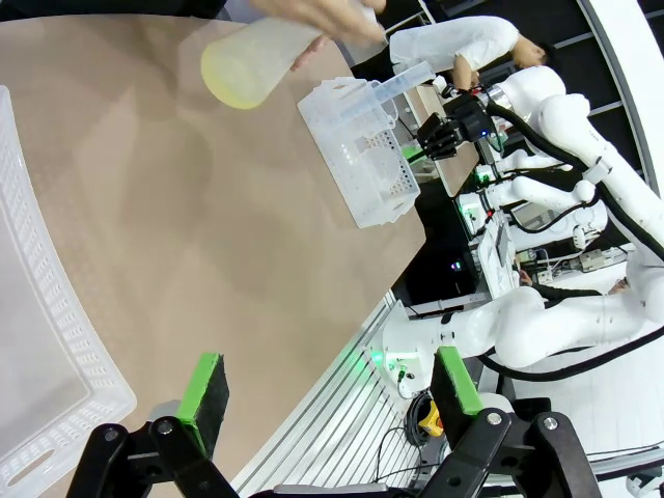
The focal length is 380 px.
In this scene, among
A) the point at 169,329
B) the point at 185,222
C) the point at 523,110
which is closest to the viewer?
the point at 169,329

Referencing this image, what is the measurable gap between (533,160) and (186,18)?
8.156ft

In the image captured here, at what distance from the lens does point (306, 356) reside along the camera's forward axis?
1.690ft

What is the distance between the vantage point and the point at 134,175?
37.1cm

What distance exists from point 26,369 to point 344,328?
464mm

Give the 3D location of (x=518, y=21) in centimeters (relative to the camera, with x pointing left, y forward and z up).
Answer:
(-231.0, 355.2, 288.0)

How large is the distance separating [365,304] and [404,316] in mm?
353

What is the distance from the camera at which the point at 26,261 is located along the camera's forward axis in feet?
0.82

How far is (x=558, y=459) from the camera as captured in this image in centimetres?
7.9

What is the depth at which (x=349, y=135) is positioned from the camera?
659 mm

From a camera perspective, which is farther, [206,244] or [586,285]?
[586,285]

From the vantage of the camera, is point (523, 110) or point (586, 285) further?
point (586, 285)

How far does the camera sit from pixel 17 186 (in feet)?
0.71

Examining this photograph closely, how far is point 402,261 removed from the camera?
2.724 ft

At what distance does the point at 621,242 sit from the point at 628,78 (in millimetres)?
2127

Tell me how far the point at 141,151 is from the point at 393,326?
71.9 cm

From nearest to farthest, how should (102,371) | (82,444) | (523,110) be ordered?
1. (82,444)
2. (102,371)
3. (523,110)

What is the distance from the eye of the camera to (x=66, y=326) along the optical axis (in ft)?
0.81

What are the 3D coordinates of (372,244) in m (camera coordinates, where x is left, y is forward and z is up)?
(-0.086, 0.749, 0.023)

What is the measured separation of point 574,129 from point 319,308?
51.9cm

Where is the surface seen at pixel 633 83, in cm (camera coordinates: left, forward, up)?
(-356.8, 300.6, 202.8)

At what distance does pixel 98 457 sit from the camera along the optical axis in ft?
0.25

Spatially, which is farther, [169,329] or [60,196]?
[169,329]
